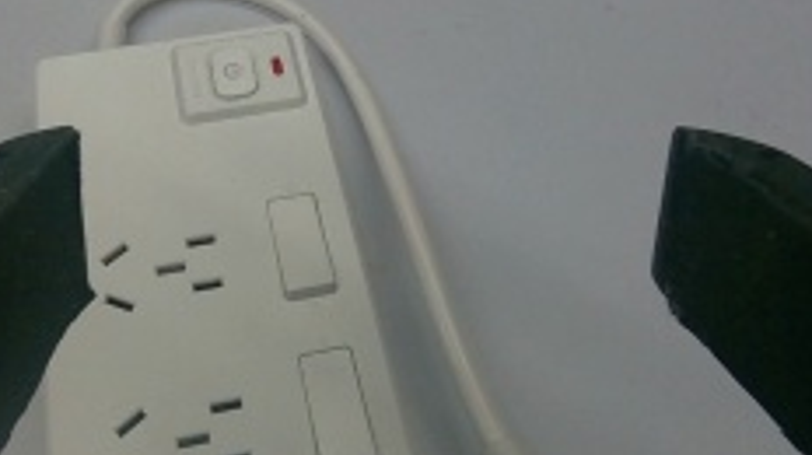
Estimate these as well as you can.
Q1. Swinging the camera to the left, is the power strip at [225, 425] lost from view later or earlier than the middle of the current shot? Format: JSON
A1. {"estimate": "later"}

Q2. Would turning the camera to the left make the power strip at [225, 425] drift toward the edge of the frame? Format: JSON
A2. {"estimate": "no"}

